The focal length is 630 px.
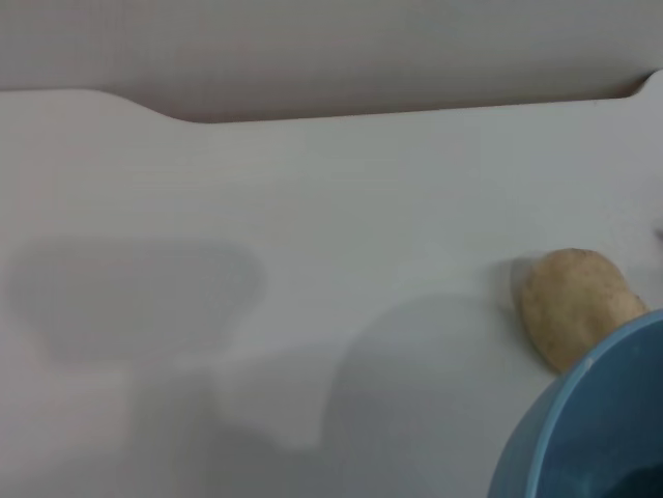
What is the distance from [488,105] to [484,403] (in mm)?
217

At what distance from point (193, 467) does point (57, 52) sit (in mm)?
188

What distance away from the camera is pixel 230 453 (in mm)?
254

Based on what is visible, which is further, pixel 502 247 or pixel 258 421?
pixel 502 247

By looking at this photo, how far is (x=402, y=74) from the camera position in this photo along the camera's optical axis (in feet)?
1.21

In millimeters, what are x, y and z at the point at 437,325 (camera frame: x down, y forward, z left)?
(36, 312, -56)

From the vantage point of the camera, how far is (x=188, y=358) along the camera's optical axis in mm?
266

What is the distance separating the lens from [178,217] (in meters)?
0.29

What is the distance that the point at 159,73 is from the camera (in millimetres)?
312

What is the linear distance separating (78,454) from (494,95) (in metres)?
0.33

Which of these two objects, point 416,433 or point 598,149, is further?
point 598,149

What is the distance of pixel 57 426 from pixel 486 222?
0.773 ft

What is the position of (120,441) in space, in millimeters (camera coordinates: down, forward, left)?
(73, 244, 78)

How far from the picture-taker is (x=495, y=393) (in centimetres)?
30.4

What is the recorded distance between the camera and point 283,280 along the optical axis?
297mm

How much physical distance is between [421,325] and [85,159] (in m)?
0.18

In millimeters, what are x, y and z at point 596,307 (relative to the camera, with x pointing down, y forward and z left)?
(26, 297, -127)

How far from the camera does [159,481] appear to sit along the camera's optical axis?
24.1 centimetres

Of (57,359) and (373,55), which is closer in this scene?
(57,359)

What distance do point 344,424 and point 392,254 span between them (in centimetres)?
9.2

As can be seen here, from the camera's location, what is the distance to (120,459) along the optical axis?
24.1cm
